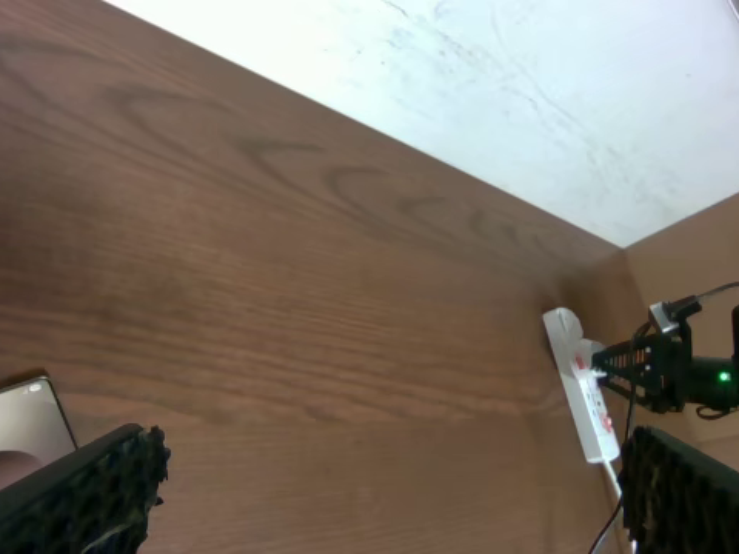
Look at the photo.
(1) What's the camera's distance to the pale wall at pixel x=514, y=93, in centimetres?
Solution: Roughly 60.2 centimetres from the viewpoint.
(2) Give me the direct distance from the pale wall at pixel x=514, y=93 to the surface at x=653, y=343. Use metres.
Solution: I'd say 0.338 metres.
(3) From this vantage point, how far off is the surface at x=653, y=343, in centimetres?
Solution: I'd say 54.9 centimetres.
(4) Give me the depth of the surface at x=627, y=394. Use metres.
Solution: That's 0.645 metres.
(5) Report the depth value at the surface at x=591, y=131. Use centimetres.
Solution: Roughly 69.1 centimetres from the viewpoint.
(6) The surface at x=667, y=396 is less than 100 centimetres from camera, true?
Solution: yes
